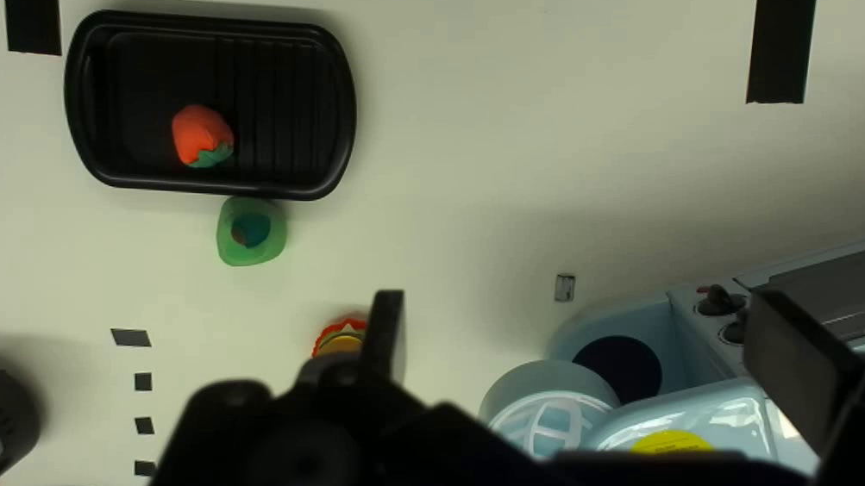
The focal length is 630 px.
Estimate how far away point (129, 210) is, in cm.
61.1
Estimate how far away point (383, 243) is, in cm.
60.6
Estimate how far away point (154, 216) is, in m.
0.611
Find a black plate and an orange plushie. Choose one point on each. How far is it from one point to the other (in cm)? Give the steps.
Black plate: at (261, 70), depth ≈ 56.5 cm
Orange plushie: at (200, 130), depth ≈ 54.1 cm
Gap across the image ≈ 7.3 cm
Depth gap = 56.5 − 54.1 = 2.4 cm
Total distance = √(gap across the image² + depth gap²) = √(7.3² + 2.4²) = 7.7 cm
